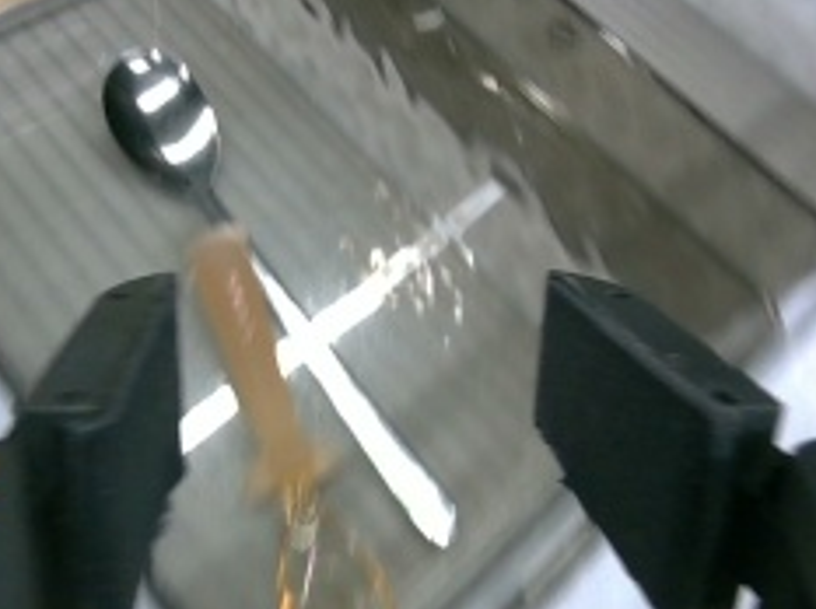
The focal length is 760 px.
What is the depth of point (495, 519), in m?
0.225
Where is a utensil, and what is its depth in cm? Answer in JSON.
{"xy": [159, 110], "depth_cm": 24.7}
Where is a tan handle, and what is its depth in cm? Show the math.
Location: (232, 295)
Endpoints: (218, 228), (293, 487)
Span in the image = √((293 − 218)² + (487 − 228)²) = 270 px
Actual span ≈ 8.8 cm
Depth = focal length × actual span / span in the image = 760 × 8.8 / 270 = 24.8 cm
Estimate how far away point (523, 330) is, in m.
0.255
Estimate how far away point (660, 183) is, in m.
0.230
